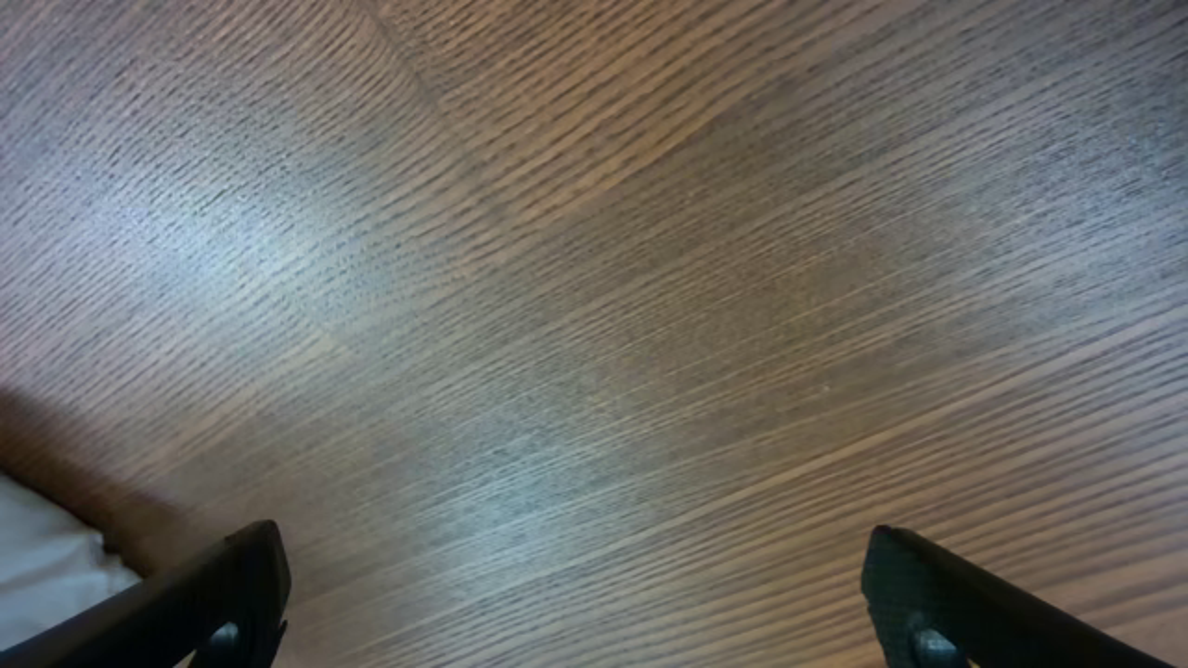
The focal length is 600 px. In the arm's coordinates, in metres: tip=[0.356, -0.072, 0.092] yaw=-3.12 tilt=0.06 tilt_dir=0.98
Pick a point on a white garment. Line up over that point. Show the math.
White garment: pixel (60, 574)
Spot straight below the gripper: (601, 293)
Offset right in the image: about -0.218 m
Offset up in the image: about -0.125 m
Image right, in the arm's axes = (cos(yaw), sin(yaw)) = (cos(-3.12), sin(-3.12)) = (-1.000, -0.022)
Image up, in the arm's axes = (-sin(yaw), cos(yaw)) = (0.022, -1.000)
Move = offset right * image right + offset up * image up = -0.218 * (-1.000, -0.022) + (-0.125) * (0.022, -1.000) = (0.215, 0.130) m
Target = tip + move = (0.356, -0.072) + (0.215, 0.130) = (0.571, 0.058) m
Length of the move = sqrt(0.215^2 + 0.130^2) = 0.251 m
Lined up to begin with (within 0.02 m)? 0.251 >= 0.02, so no
